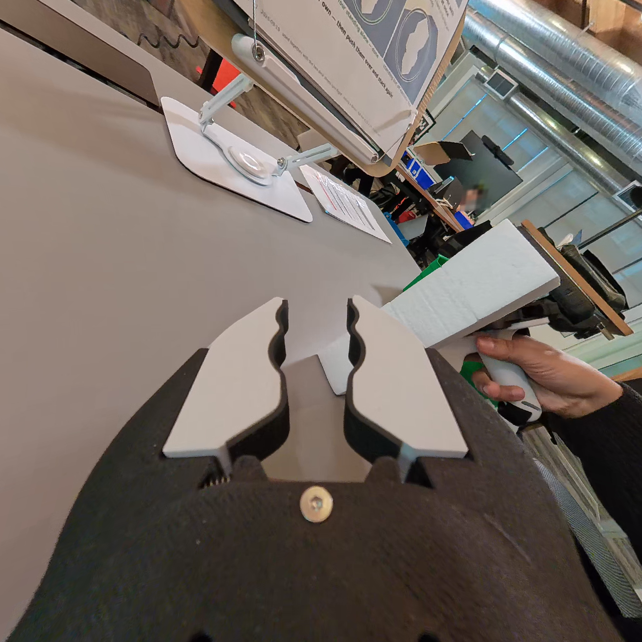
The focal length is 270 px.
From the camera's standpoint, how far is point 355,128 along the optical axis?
341mm

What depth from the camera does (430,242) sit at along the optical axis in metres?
3.39

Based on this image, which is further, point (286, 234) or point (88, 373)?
point (286, 234)

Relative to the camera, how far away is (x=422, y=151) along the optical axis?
245.7 cm

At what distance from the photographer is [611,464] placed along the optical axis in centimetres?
24.9

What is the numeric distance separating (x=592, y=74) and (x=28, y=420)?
593.8 centimetres

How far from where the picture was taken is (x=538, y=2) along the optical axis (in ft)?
12.51

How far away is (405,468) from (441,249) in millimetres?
3752

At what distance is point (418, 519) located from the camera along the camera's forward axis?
4.8 cm

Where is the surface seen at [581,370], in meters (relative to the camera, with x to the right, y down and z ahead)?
(0.255, 0.049, 0.263)

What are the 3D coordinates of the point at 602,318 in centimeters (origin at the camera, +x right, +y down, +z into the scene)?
(143.5, -1.1, 137.2)

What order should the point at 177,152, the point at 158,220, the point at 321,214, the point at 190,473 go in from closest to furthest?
the point at 190,473, the point at 158,220, the point at 177,152, the point at 321,214

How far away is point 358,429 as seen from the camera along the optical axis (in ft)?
0.23

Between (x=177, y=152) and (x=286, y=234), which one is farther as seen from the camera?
(x=286, y=234)

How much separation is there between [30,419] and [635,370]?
319.7cm

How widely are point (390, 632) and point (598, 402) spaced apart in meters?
0.35

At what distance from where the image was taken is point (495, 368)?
29.3cm

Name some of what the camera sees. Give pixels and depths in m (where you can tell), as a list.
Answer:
- white document stand (236,177): 0.378 m
- paper (347,205)
- grey table (104,278): 0.185 m
- printed sheet (364,52): 0.297 m
- white foam cubes (472,288): 0.189 m
